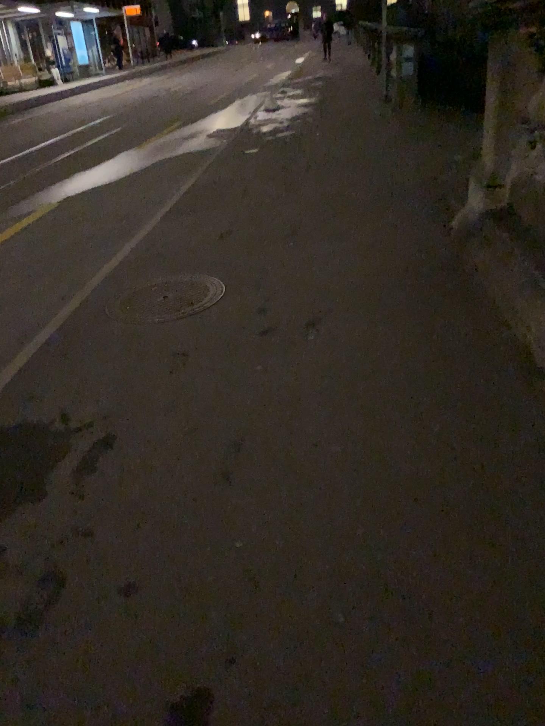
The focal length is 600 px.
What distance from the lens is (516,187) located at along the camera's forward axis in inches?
129

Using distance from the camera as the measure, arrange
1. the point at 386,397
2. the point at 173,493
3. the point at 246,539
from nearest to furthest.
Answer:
the point at 246,539 < the point at 173,493 < the point at 386,397

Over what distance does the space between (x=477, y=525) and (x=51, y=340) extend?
2498 millimetres

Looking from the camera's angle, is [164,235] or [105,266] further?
[164,235]

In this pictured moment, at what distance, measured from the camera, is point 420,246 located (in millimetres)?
3922

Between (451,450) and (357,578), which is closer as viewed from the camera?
(357,578)

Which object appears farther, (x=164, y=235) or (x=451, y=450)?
(x=164, y=235)

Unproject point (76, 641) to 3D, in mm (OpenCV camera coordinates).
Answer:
(-514, 756, 1590)

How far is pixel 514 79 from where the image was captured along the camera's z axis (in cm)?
323

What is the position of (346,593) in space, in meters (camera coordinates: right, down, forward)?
(0.20, 0.64, 1.63)

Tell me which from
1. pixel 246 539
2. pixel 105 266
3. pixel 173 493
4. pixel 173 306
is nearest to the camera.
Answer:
pixel 246 539

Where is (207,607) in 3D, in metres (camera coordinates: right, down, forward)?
(-0.17, 0.69, 1.64)

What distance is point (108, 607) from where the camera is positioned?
1.67 meters

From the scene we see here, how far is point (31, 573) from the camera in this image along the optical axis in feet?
5.99

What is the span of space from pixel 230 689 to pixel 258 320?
207 centimetres

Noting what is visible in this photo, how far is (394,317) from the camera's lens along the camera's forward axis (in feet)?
10.1

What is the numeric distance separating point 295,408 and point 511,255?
1301mm

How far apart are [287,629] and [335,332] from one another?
1709 mm

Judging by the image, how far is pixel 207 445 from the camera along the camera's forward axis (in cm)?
230

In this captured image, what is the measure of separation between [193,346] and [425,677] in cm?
200

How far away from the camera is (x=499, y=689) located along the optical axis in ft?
4.41

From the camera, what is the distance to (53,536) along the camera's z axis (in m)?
1.96

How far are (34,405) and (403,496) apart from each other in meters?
1.72
